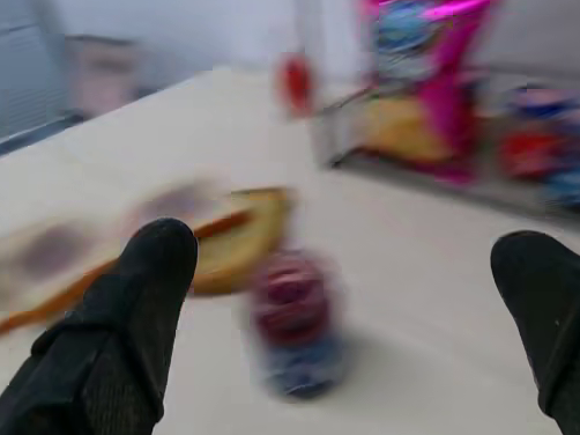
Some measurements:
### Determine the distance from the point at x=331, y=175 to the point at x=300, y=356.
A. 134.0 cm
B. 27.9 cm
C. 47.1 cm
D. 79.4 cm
B

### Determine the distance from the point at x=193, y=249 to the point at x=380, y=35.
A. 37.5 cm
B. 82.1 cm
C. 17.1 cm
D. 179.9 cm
A

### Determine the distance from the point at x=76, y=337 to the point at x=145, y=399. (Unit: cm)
1.7 cm

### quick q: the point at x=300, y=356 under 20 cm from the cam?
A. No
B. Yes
A

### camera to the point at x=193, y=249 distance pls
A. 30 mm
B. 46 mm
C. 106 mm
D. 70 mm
C

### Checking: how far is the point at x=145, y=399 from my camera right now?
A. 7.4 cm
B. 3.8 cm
A

